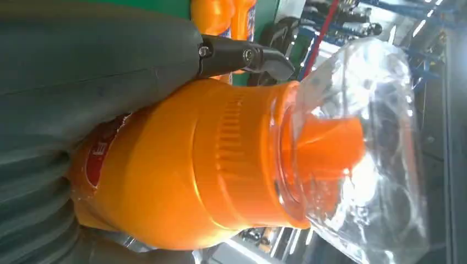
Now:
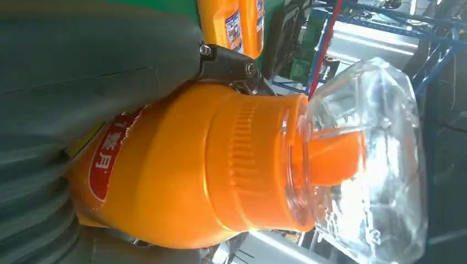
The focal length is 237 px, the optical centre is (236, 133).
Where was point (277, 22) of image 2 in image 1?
[265, 40]
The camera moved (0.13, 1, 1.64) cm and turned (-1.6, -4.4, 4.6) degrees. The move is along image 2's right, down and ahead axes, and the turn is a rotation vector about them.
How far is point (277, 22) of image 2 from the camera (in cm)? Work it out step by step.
In image 1: (265, 40)
Lens distortion: small
With the camera's turn undone = (265, 40) rotated by (1.6, 4.4, -4.6) degrees = (276, 28)
Disparity in y = 28 − 22 = 6 px, too small to triangulate
Depth ≈ 76.5 cm
